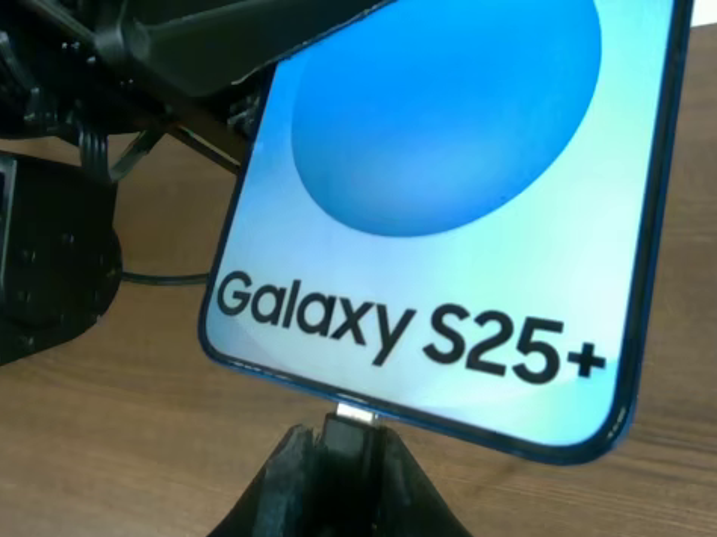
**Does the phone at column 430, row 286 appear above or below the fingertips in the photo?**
above

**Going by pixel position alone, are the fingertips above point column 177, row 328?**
no

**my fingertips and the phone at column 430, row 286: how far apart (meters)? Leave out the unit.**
0.040

